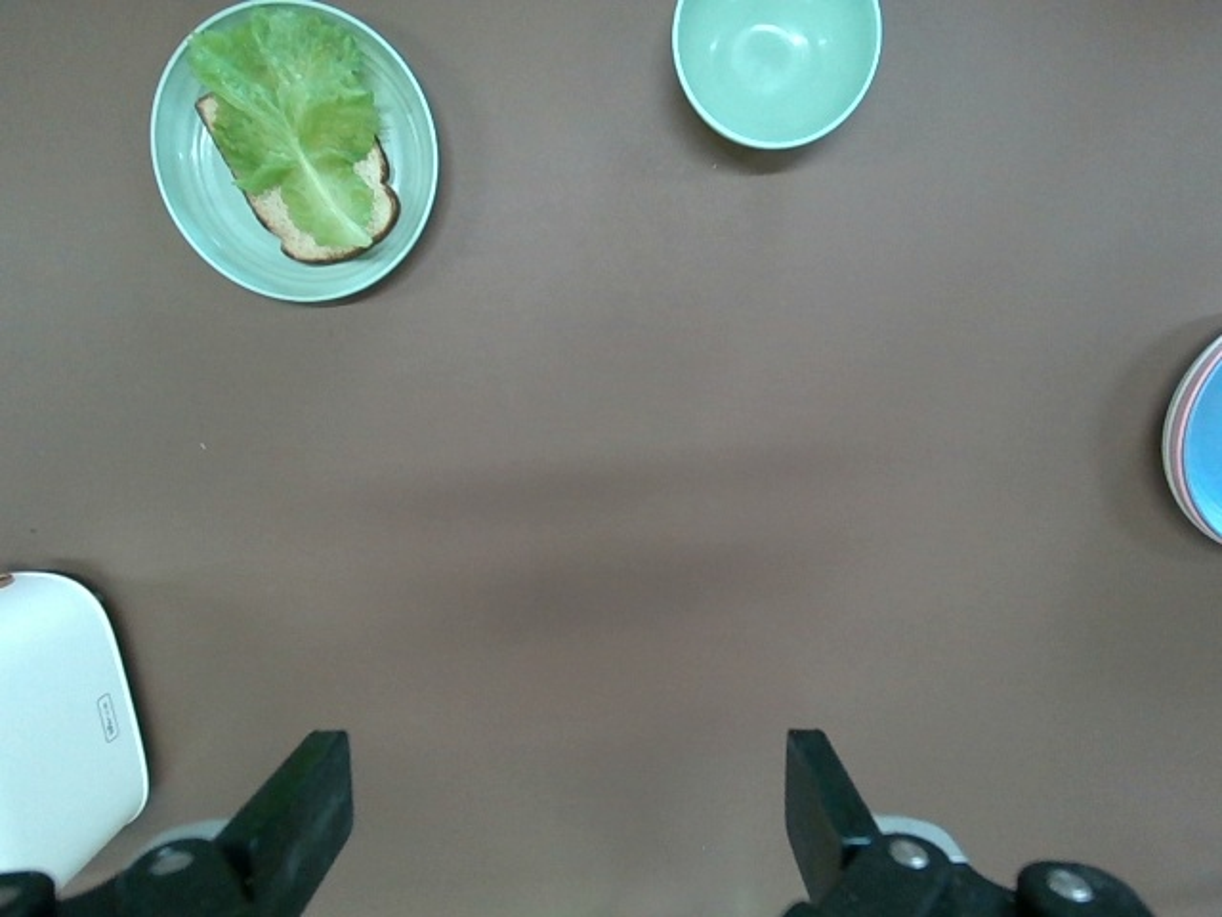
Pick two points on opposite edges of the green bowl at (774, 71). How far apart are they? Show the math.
Physical span ~ 13.0 cm
Edge pixels: (678, 74), (873, 74)
Span in pixels = 873 - 678 = 195 px
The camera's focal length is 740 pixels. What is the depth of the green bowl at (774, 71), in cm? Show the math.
Depth = focal length * physical span / span in pixels = 740 * 13.0 / 195 = 49.3 cm
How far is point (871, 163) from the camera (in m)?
0.535
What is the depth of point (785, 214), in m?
0.542
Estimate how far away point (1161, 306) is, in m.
0.556
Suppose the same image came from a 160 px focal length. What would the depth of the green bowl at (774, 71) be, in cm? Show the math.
Depth = focal length * physical span / span in pixels = 160 * 13.0 / 195 = 10.7 cm
